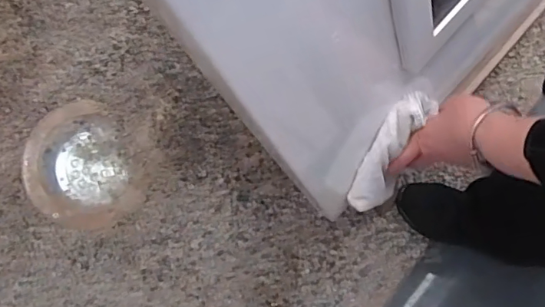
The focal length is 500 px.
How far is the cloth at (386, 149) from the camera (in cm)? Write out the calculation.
Edges: (423, 92), (358, 211)
Real size ≈ 14.0 cm
Size in the image = √((423 − 358)² + (211 − 92)²) = 136 px
Distance from the camera = focal length × real size ÷ size in the image = 500 × 14.0 ÷ 136 = 51.5 cm
